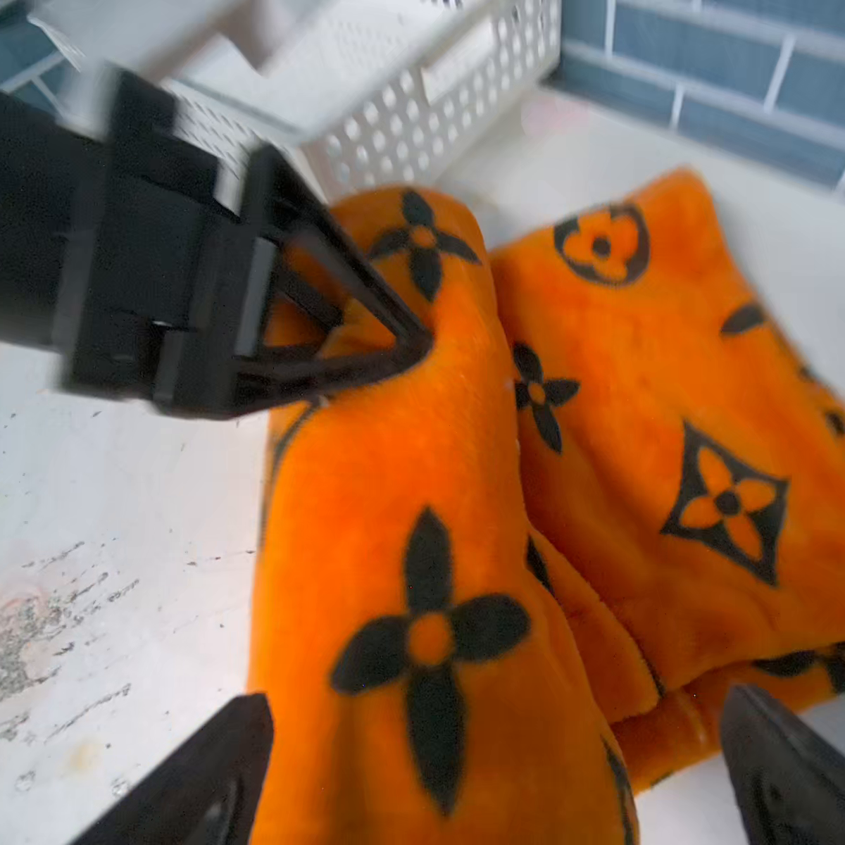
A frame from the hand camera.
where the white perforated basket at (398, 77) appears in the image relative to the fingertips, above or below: Above.
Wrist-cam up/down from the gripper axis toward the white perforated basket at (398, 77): Up.
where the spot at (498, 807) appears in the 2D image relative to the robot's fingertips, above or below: Below.
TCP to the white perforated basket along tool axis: 0.254 metres.
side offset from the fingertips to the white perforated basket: 0.048 metres to the left.
